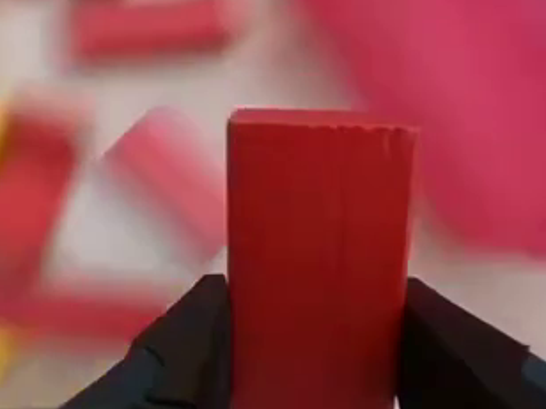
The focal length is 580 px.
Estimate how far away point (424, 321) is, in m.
0.09
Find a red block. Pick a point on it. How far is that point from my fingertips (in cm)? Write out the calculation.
Where the fingertips would meet: pixel (322, 298), depth ≈ 10.9 cm
Red block: pixel (319, 163), depth ≈ 8.6 cm
Ahead = object depth - fingertip depth = 8.6 - 10.9 = -2.3 cm
Right of the fingertips ≈ -0.3 cm
Down from the fingertips ≈ -2.4 cm
Straight-line distance = √(ahead² + right² + down²) = √((-2.3)² + (-0.3)² + (-2.4)²) = 3.3 cm
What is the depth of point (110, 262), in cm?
23.7
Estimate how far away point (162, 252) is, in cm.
24.1
